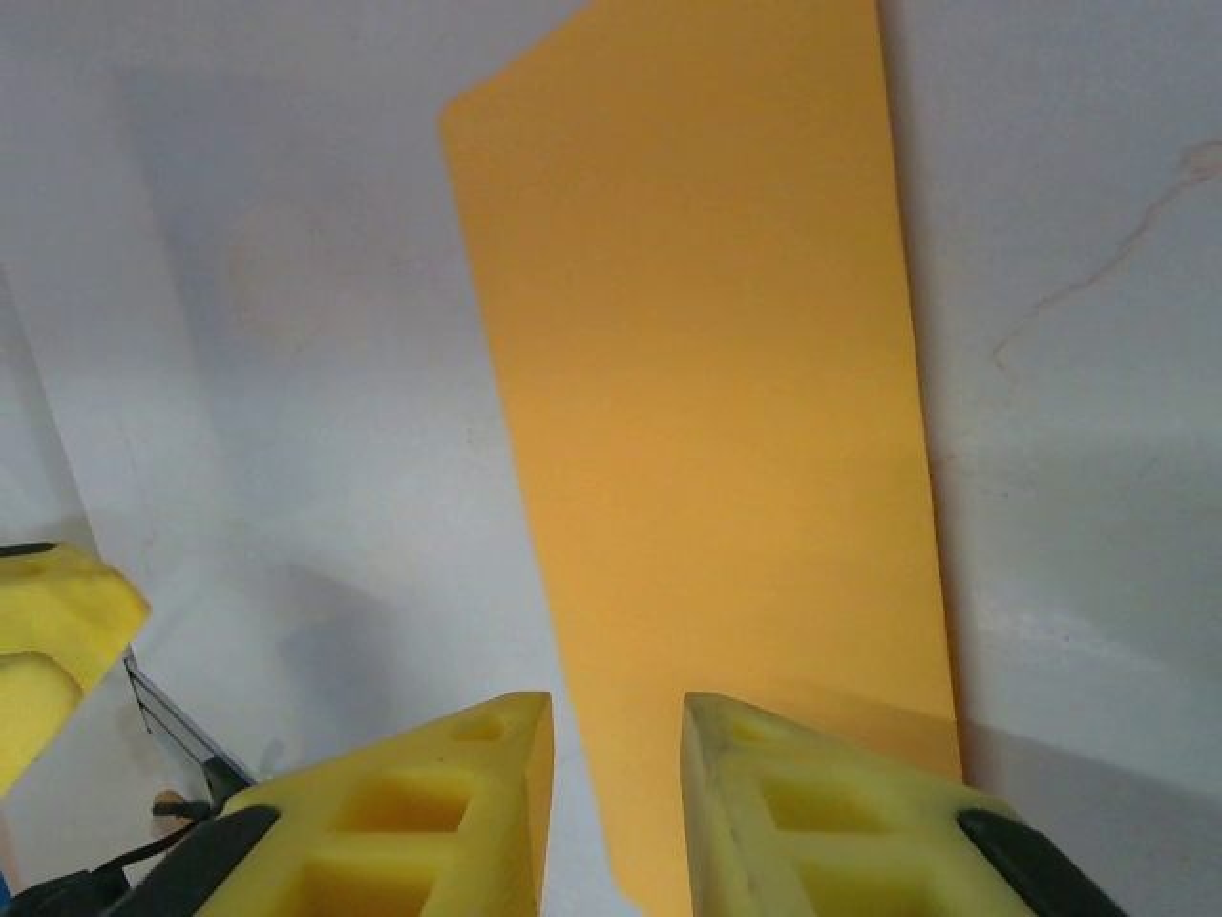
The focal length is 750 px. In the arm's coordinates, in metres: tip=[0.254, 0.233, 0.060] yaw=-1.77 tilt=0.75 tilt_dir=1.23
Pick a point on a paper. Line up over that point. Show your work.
Paper: at (707, 383)
Spot straight below the gripper: (812, 583)
Gap right in the image ≈ -0.024 m
Gap up in the image ≈ 0.031 m
Image right, in the arm's axes = (cos(yaw), sin(yaw)) = (cos(-1.77), sin(-1.77)) = (-0.198, -0.980)
Image up, in the arm's axes = (-sin(yaw), cos(yaw)) = (0.980, -0.198)
Move = gap right × image right + gap up × image up = -0.024 × (-0.198, -0.980) + 0.031 × (0.980, -0.198) = (0.035, 0.017) m
Goal = tip + move = (0.254, 0.233) + (0.035, 0.017) = (0.289, 0.250) m
Distance to move = √(0.035² + 0.017²) = 0.039 m
Lined up already (within 0.02 m)? 0.039 ≥ 0.02, so no
